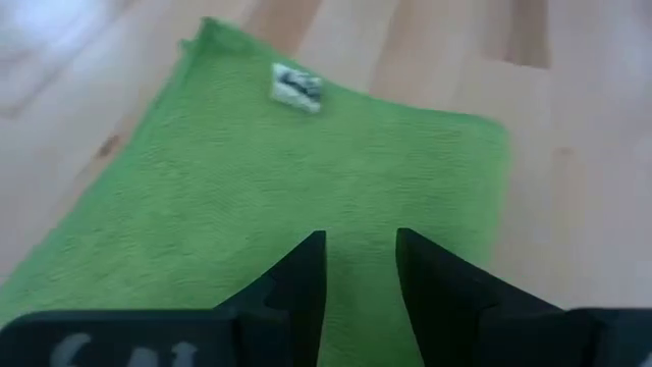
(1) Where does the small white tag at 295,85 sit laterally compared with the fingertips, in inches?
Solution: left: 1.0 in
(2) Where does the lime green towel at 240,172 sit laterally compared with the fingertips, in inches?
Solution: left: 1.9 in
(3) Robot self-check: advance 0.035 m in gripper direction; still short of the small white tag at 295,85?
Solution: yes
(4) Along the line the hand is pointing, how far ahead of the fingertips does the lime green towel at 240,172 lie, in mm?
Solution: 39 mm
